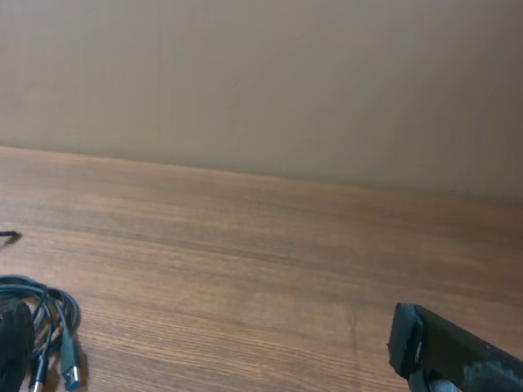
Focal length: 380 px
Q: Q: lateral offset of the plug at (71,347) from the end effector's fingertips. [meters] Just the number. Use signs: + is right.
A: -0.115
Q: Looking down the gripper's axis, how far ahead of the tips is the plug at (71,347) (meters)? Just the number.
A: 0.139
